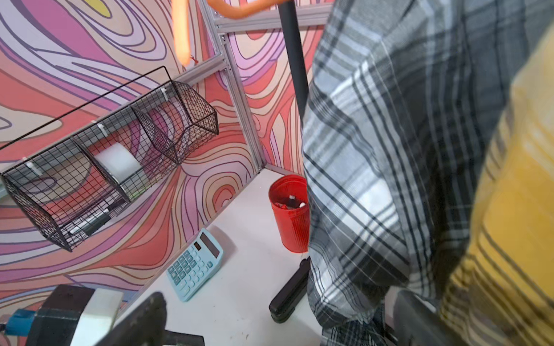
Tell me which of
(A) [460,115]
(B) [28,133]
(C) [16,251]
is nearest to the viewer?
(A) [460,115]

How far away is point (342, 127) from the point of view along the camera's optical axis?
5.88 inches

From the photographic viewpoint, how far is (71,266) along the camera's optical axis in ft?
1.899

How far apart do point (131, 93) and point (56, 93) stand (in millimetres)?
134

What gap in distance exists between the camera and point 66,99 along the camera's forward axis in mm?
494

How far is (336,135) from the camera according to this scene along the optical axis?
0.506 ft

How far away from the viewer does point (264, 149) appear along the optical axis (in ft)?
2.997

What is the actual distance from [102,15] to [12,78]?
0.635ft

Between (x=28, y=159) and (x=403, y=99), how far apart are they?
2.002 ft

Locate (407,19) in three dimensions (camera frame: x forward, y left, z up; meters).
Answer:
(0.113, -0.062, 0.069)

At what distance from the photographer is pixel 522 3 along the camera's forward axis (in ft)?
0.357

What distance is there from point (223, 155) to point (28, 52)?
1.615ft

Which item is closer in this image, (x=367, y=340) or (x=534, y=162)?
(x=534, y=162)

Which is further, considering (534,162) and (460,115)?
(460,115)

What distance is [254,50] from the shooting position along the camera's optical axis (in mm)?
669

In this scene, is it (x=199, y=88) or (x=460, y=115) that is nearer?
(x=460, y=115)

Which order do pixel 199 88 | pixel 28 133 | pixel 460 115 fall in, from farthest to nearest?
pixel 199 88 > pixel 28 133 > pixel 460 115

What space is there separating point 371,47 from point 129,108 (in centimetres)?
57.7

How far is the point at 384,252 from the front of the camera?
0.533 ft

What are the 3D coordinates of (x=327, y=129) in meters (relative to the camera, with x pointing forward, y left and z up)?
(0.155, -0.032, 0.026)

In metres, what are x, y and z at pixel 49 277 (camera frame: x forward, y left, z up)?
(0.552, 0.497, -0.213)

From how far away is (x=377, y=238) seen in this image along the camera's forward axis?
0.161 m

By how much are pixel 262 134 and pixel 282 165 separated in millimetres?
130
